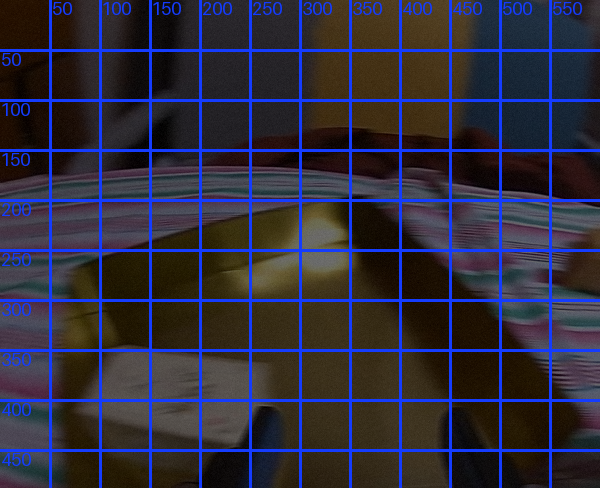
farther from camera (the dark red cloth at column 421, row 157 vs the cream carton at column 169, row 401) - the dark red cloth
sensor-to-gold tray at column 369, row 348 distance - 28.5 cm
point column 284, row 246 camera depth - 37.0 cm
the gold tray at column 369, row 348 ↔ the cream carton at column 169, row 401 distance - 15.6 cm
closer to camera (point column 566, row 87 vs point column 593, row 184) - point column 593, row 184
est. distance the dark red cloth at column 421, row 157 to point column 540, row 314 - 60.5 cm
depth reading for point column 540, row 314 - 30.2 cm
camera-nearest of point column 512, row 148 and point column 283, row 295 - point column 283, row 295
